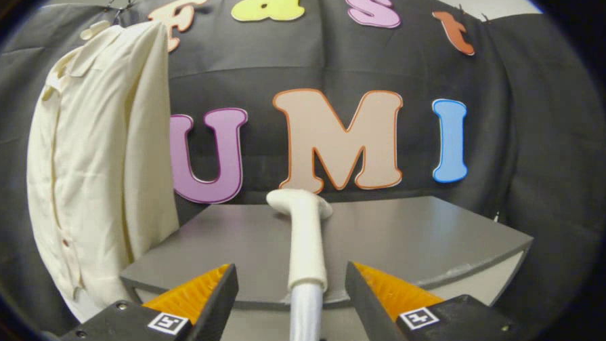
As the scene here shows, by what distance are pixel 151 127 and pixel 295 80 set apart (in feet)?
1.35

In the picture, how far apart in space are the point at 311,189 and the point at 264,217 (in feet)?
0.71

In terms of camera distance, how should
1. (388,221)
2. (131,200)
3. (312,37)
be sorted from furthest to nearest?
(312,37), (388,221), (131,200)

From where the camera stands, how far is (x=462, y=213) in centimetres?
37.1

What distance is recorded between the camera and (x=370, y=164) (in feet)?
1.94

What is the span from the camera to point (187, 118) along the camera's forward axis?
1.773 feet

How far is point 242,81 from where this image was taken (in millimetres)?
533

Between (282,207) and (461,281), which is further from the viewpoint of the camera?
(282,207)

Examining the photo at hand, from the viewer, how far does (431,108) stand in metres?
0.58

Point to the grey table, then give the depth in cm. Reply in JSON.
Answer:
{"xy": [432, 238], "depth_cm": 27.2}

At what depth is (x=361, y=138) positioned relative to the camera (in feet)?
1.89

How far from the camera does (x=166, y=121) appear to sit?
271mm

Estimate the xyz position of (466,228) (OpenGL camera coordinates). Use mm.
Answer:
(277, -108, -288)

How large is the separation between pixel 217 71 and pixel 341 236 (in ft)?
1.83

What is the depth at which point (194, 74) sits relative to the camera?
0.52 meters

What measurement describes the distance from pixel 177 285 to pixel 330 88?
57.7 cm

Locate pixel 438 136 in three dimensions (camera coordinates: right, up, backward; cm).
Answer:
(42.0, 12.5, -59.1)

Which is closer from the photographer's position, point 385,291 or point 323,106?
point 385,291
